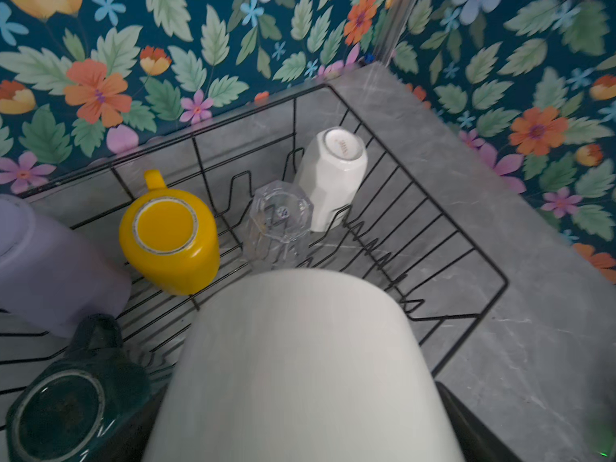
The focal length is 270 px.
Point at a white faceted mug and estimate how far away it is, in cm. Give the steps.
Pixel: (334, 175)
Edge pixels: (300, 165), (355, 194)
Span in pixels = √((355 − 300)² + (194 − 165)²) = 62 px
Real span ≈ 7.2 cm
Distance = focal length × real span / span in pixels = 270 × 7.2 / 62 = 31.4 cm
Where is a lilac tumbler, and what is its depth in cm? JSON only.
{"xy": [20, 258], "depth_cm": 18.2}
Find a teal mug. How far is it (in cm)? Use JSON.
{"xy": [70, 409], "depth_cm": 16.5}
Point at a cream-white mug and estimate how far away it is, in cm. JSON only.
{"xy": [303, 376], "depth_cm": 5.7}
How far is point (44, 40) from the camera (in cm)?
27.9
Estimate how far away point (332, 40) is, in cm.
53.9
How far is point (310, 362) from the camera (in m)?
0.06
